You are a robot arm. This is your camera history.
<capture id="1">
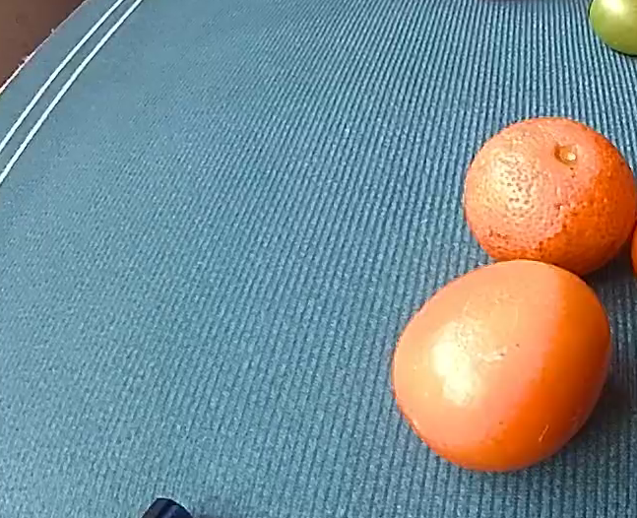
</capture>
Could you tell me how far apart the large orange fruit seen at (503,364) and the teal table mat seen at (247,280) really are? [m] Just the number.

0.081

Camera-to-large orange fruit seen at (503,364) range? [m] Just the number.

0.091

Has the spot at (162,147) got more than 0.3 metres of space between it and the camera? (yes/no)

No

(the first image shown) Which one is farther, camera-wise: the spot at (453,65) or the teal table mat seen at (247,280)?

spot at (453,65)

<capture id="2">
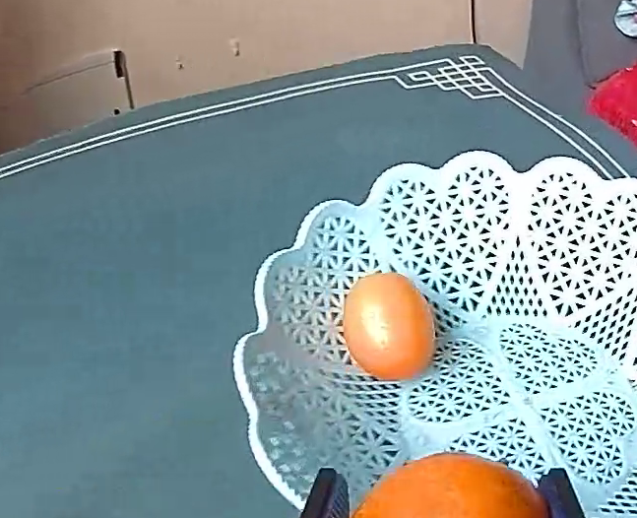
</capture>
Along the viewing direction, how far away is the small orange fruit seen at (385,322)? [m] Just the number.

0.232

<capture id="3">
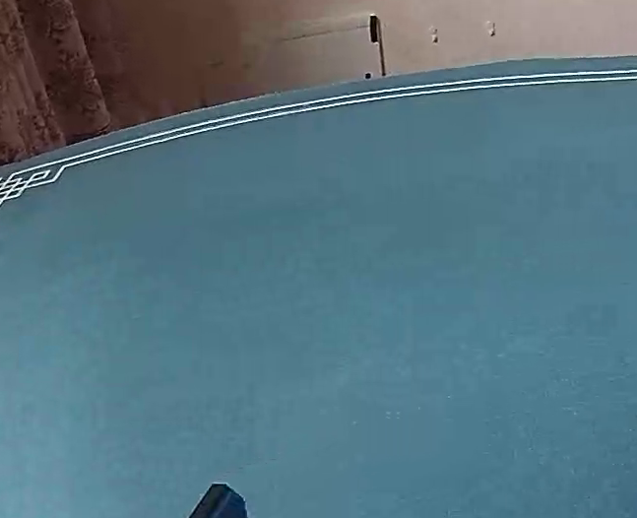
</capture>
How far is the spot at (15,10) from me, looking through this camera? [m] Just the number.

0.791

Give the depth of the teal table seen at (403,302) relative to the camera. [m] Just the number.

0.271

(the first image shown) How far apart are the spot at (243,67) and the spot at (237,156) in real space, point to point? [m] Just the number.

0.060

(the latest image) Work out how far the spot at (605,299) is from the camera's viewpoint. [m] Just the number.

0.252

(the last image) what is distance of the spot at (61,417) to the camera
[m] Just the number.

0.252

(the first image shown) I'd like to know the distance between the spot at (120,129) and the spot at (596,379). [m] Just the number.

0.194

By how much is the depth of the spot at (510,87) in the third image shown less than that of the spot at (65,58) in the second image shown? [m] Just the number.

0.851

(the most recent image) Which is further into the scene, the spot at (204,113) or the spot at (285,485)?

spot at (204,113)

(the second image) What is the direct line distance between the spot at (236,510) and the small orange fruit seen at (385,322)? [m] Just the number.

0.093

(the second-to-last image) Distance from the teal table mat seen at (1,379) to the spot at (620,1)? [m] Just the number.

1.567

